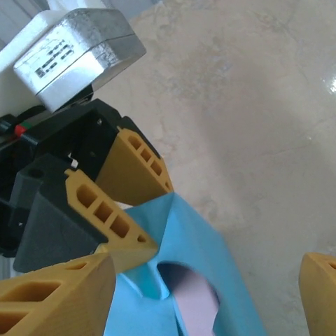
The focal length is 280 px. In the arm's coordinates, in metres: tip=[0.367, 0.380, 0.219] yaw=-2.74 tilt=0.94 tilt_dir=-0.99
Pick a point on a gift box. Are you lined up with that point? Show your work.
Gift box: pixel (194, 302)
Where the gripper would land, going straight down: (257, 287)
Gap right in the image ≈ -0.020 m
Gap up in the image ≈ -0.012 m
Image right, in the arm's axes = (cos(yaw), sin(yaw)) = (cos(-2.74), sin(-2.74)) = (-0.920, -0.391)
Image up, in the arm's axes = (-sin(yaw), cos(yaw)) = (0.391, -0.920)
Move = gap right * image right + gap up * image up = -0.020 * (-0.920, -0.391) + (-0.012) * (0.391, -0.920) = (0.014, 0.019) m
New position = tip + move = (0.367, 0.380) + (0.014, 0.019) = (0.381, 0.399) m
Distance to move = sqrt(0.014^2 + 0.019^2) = 0.024 m
Lined up (within 0.02 m)? 0.024 >= 0.02, so no
